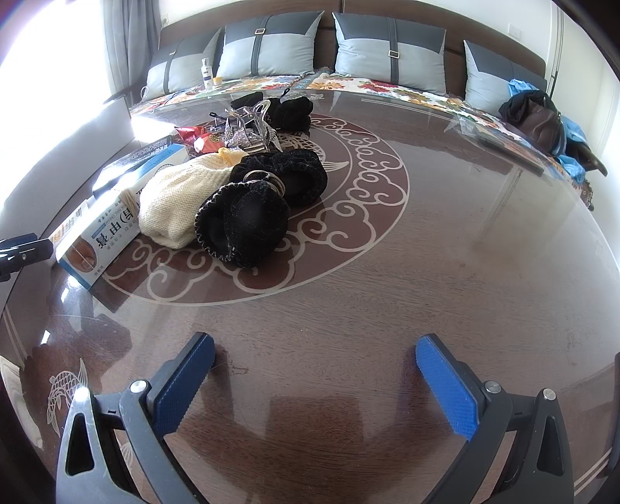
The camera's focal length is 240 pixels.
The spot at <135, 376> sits 0.097 m from the camera.
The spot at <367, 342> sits 0.115 m from the camera.
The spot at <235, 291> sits 0.132 m from the camera.
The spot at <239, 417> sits 0.092 m from the camera.
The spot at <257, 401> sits 0.097 m from the camera.
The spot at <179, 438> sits 0.081 m from the camera.
